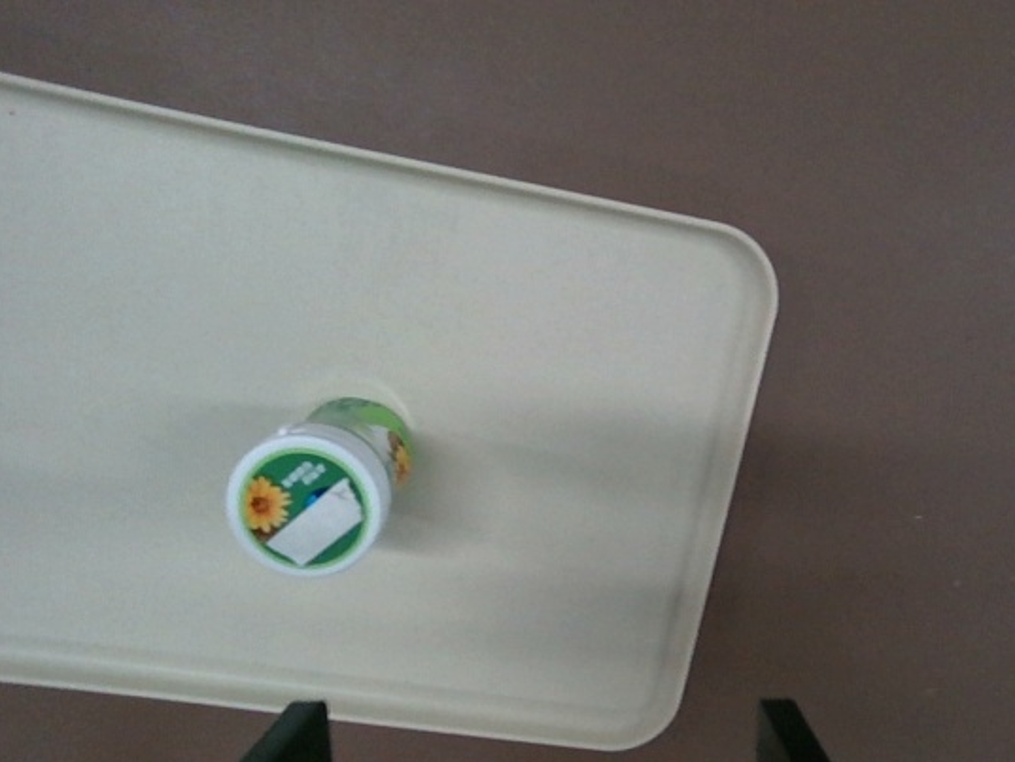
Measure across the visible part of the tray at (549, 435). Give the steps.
True span ≈ 27.1 cm
Edges: (268, 711), (385, 158)
Span in the image = sqrt((385 - 268)^2 + (711 - 158)^2) = 565 px
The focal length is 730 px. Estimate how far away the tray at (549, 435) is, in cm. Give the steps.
Depth = focal length * true span / span in the image = 730 * 27.1 / 565 = 35.0 cm
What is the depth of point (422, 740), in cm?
38.4
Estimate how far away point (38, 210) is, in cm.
30.1
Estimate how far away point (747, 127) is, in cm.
31.9
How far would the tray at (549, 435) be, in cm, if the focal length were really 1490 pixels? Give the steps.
Depth = focal length * true span / span in the image = 1490 * 27.1 / 565 = 71.5 cm
